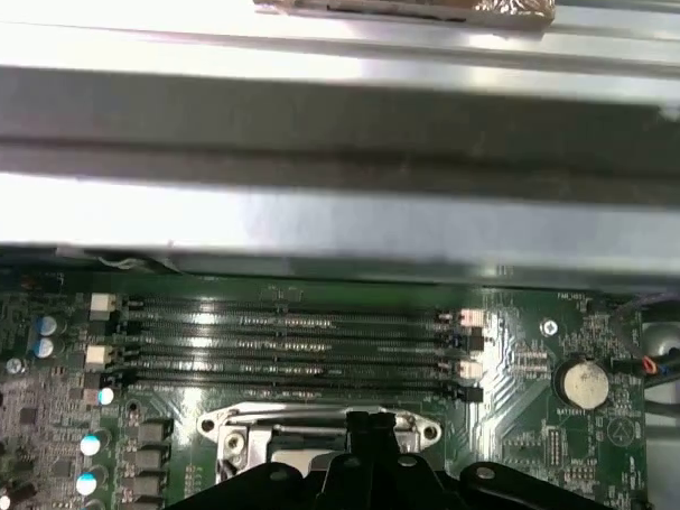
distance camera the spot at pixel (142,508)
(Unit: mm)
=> 176 millimeters
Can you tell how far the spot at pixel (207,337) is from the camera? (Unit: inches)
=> 7.4 inches
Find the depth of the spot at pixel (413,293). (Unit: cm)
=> 19.2 centimeters
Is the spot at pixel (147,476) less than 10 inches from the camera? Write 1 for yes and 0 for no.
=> 1
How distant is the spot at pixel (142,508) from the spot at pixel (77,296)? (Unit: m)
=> 0.092 meters
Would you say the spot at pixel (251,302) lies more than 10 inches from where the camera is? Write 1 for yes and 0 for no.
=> 0
